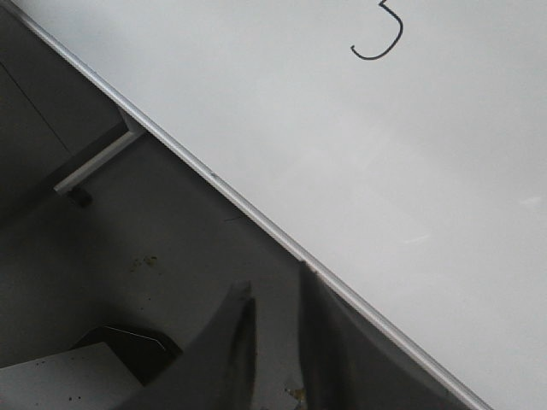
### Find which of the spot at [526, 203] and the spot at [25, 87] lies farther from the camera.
spot at [25, 87]

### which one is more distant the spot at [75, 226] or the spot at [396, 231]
spot at [75, 226]

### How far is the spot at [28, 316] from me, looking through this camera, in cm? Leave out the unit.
114.7

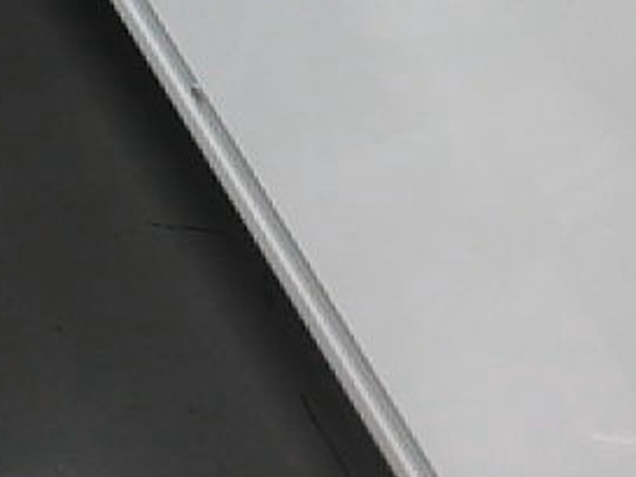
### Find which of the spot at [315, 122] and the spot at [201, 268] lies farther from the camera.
spot at [201, 268]

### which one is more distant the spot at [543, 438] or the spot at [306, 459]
spot at [306, 459]

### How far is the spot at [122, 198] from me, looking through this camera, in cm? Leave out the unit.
126.0

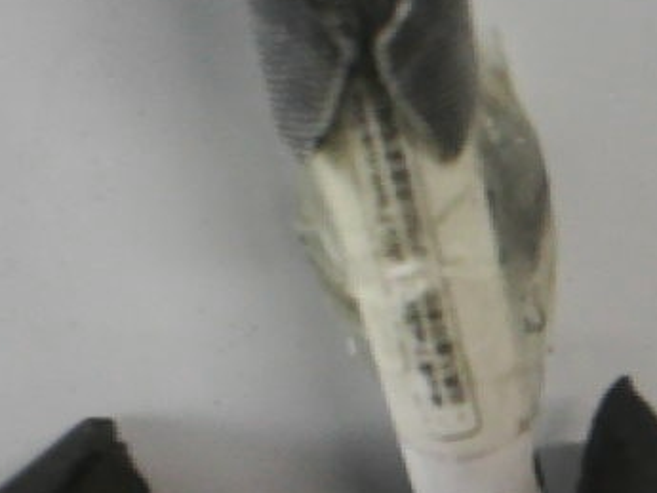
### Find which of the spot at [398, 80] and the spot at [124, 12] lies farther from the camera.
spot at [124, 12]

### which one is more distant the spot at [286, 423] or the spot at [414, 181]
spot at [286, 423]

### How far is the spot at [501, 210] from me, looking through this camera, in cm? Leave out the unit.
9.2

